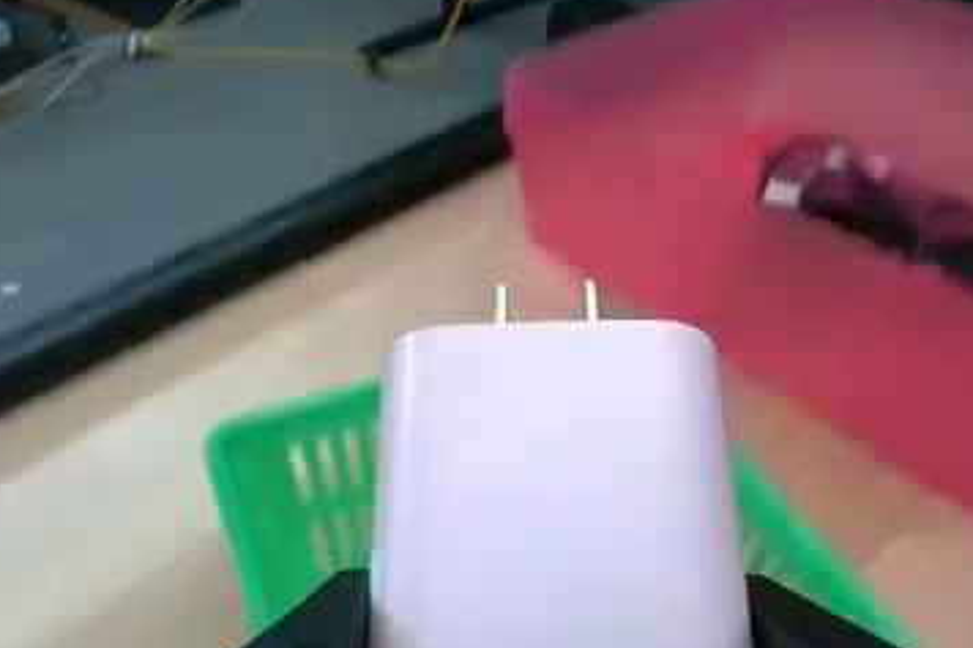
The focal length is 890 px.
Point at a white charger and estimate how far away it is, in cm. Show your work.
Position in the image: (556, 550)
Endpoints: (375, 505), (733, 505)
Apparent span = 733 - 375 = 358 px
Actual span: about 3.9 cm
Depth = focal length * actual span / apparent span = 890 * 3.9 / 358 = 9.7 cm
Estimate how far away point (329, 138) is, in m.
2.268
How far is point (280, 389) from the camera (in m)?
0.307
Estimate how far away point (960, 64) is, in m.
0.364
